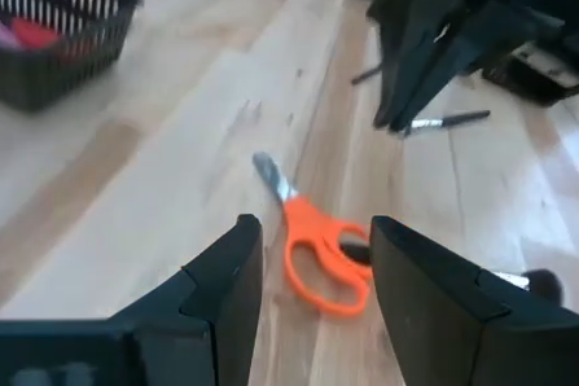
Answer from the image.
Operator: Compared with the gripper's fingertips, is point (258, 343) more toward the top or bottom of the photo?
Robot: Point (258, 343) is closer to the bottom edge than the gripper's fingertips.
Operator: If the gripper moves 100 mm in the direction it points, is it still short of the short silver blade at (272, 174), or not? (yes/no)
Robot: yes
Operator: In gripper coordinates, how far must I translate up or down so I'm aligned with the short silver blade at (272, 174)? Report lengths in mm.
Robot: Shift 48 mm down.
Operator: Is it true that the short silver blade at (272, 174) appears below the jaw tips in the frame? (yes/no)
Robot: No.
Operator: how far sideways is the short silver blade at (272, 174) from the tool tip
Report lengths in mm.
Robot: Looks like 19 mm left.
